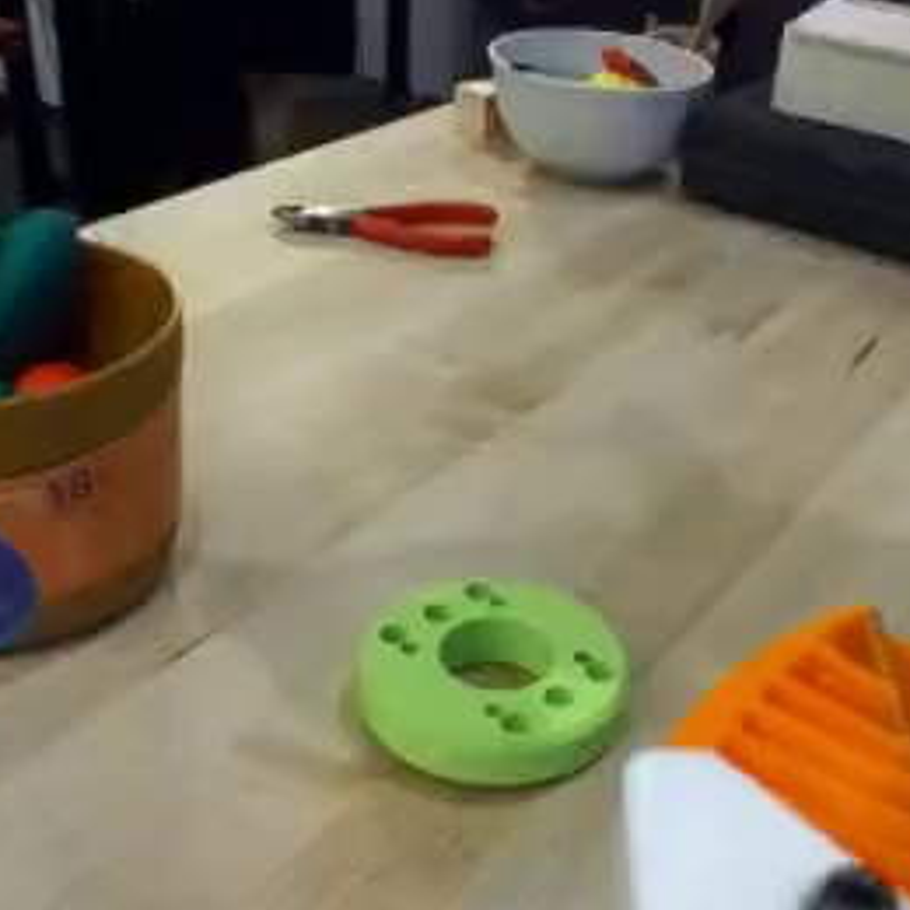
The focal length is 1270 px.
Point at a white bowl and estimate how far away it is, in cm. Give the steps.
Pixel: (593, 131)
Edges: (497, 94), (685, 115)
Span in pixels = √((685 − 497)² + (115 − 94)²) = 189 px
Actual span ≈ 12.3 cm
Depth = focal length × actual span ÷ span in pixels = 1270 × 12.3 ÷ 189 = 82.7 cm
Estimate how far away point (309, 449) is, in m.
0.551
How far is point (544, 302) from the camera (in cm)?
69.7
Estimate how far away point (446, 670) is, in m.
0.407
